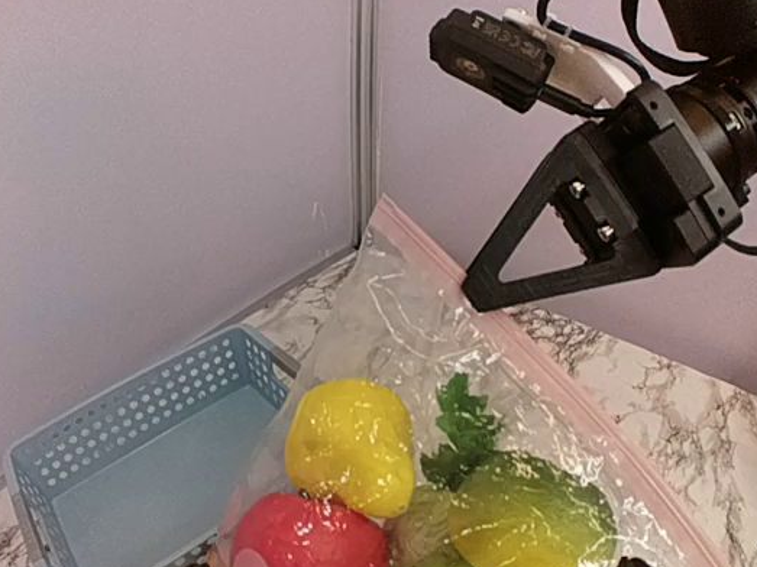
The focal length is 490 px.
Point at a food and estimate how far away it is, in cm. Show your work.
Pixel: (350, 444)
Edges: (337, 499), (379, 385)
Apparent size = sqrt((379 - 337)**2 + (499 - 385)**2) = 121 px
Actual size ~ 5.5 cm
Depth = focal length * actual size / apparent size = 490 * 5.5 / 121 = 22.3 cm
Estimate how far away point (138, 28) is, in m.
0.394
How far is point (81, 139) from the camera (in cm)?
40.0
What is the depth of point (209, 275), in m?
0.625
